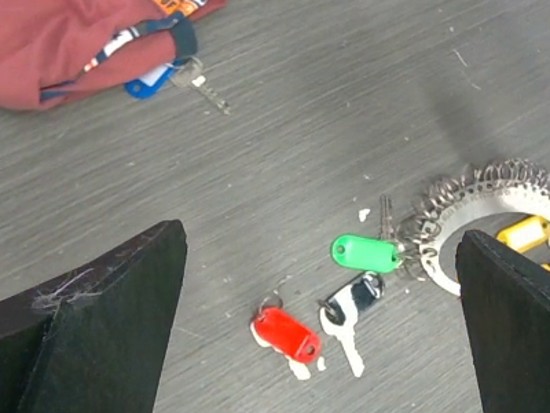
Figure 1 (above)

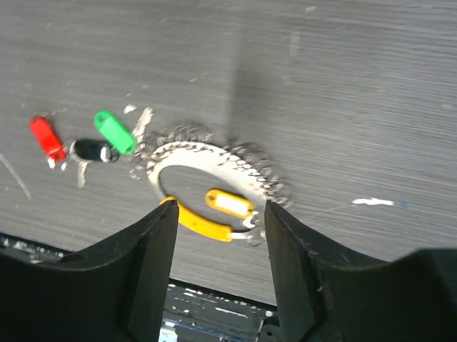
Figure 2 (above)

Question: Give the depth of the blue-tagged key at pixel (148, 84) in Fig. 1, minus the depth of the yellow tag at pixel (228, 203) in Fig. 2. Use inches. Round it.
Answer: 4 inches

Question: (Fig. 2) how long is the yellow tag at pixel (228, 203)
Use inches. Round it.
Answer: 2 inches

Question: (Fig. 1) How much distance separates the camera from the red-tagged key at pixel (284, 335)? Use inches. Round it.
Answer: 14 inches

